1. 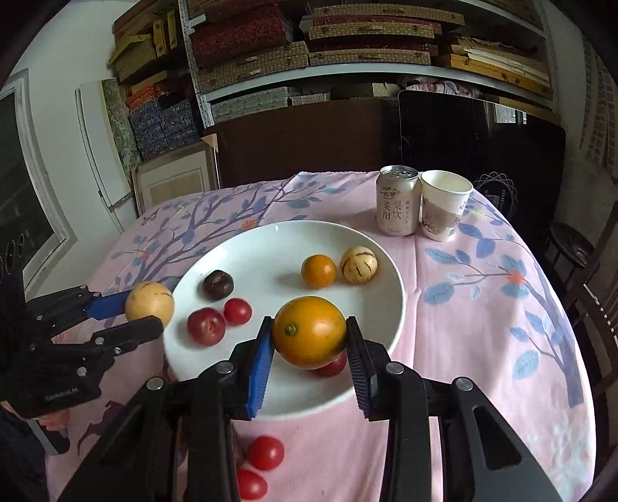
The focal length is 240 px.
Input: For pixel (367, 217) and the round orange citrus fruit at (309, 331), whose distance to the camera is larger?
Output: pixel (367, 217)
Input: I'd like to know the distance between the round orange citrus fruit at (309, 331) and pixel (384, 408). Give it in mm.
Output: 46 millimeters
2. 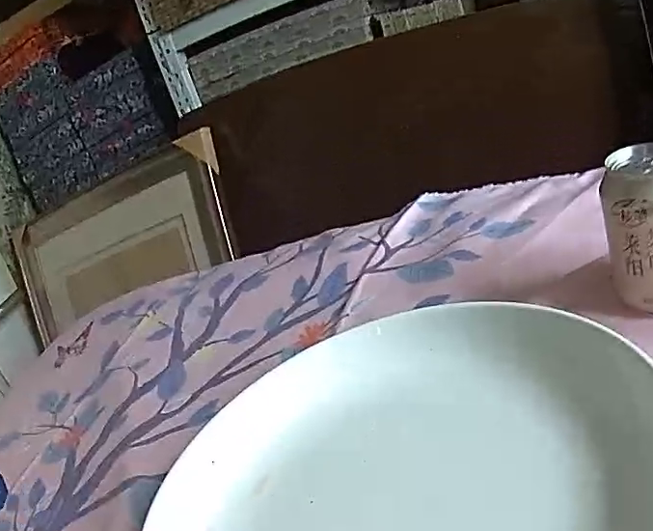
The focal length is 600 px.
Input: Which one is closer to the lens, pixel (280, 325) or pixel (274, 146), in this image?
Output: pixel (280, 325)
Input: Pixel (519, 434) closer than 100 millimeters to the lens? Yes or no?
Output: no
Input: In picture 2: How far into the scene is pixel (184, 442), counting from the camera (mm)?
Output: 393 millimeters
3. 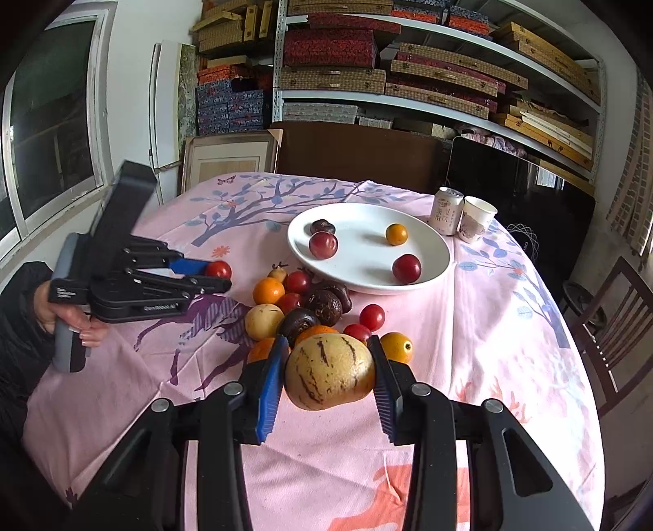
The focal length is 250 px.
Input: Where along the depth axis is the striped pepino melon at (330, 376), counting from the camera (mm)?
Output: 90 millimeters
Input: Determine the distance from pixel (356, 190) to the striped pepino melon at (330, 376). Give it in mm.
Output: 602 millimeters
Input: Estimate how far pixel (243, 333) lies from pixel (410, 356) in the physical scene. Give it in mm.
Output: 176 millimeters
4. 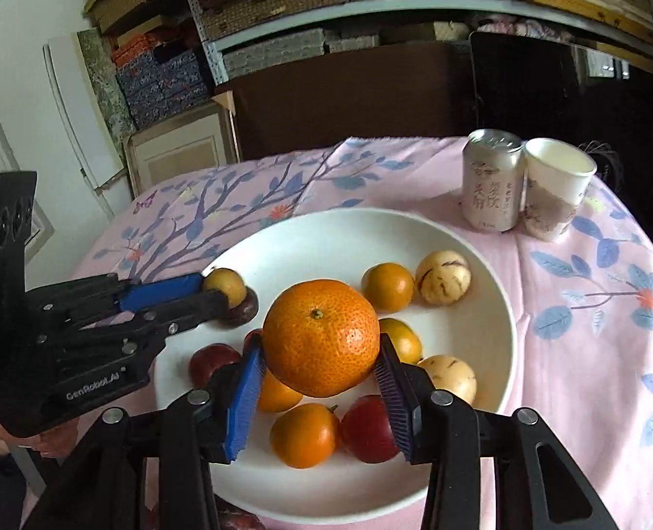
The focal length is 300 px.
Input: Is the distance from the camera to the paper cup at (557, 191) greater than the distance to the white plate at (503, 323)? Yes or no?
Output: yes
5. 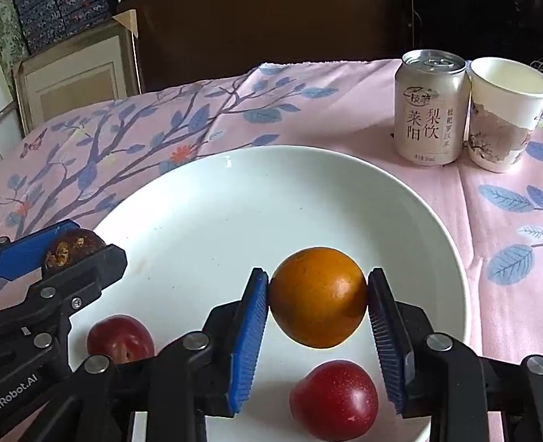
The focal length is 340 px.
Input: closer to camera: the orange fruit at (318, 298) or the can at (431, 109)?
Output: the orange fruit
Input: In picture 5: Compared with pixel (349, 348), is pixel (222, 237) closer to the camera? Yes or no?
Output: no
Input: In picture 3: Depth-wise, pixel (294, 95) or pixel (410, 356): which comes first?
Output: pixel (410, 356)
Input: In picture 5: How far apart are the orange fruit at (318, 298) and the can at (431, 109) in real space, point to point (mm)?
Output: 196 millimeters
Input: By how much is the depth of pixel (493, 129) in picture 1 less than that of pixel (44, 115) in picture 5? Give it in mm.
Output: 427 millimeters
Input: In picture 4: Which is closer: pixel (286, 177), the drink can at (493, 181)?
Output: the drink can at (493, 181)
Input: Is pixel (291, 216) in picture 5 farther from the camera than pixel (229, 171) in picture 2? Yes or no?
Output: no
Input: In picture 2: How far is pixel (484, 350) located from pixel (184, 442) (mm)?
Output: 216 millimeters
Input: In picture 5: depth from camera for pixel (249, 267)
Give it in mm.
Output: 230 millimeters
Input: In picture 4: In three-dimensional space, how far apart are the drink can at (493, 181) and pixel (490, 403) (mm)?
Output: 190 millimeters
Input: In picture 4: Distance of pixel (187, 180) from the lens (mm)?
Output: 541 millimeters
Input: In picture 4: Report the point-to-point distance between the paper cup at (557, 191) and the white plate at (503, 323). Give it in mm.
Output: 140 millimeters
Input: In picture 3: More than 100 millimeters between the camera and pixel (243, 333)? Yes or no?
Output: yes
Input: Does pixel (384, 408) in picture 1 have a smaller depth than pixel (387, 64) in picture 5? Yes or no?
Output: yes
